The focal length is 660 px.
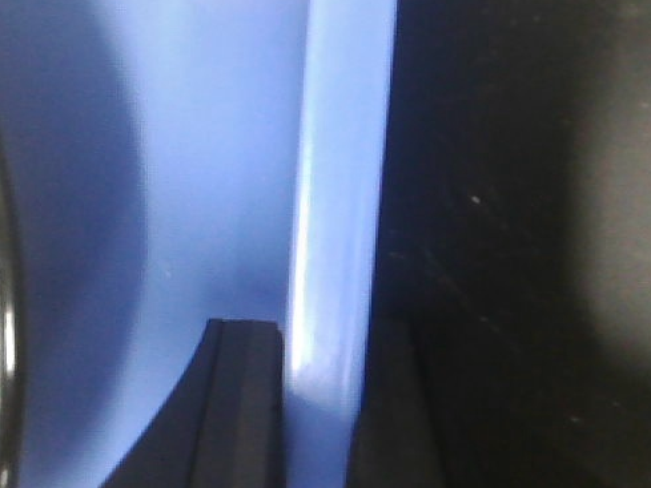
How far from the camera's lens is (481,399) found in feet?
0.376

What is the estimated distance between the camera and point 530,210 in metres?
0.108

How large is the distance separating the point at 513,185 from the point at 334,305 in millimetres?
40

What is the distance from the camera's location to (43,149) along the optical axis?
5.30 inches

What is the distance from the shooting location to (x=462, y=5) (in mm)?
110

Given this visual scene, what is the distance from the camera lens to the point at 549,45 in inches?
4.14

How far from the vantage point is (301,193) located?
9.0 cm

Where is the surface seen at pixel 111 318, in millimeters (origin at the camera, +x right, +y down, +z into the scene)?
(-43, 15, 133)

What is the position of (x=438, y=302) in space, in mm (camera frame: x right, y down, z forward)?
(19, 10, 115)

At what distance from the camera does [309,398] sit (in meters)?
0.089

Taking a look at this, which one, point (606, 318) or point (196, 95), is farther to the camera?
point (196, 95)

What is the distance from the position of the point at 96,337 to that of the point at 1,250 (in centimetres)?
4.9

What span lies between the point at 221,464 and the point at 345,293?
2.7 centimetres

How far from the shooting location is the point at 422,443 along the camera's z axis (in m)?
0.081

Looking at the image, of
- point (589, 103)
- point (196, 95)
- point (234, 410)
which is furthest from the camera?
point (196, 95)

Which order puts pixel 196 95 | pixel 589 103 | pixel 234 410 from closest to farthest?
pixel 234 410 → pixel 589 103 → pixel 196 95

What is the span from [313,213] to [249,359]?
0.072 feet

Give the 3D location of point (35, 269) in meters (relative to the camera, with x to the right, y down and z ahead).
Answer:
(-0.059, 0.005, 0.135)

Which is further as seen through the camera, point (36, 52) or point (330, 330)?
point (36, 52)

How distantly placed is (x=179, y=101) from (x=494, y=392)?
0.262ft

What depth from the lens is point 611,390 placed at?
10.6cm

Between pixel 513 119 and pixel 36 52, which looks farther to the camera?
pixel 36 52

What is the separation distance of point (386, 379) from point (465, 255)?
3.1 cm
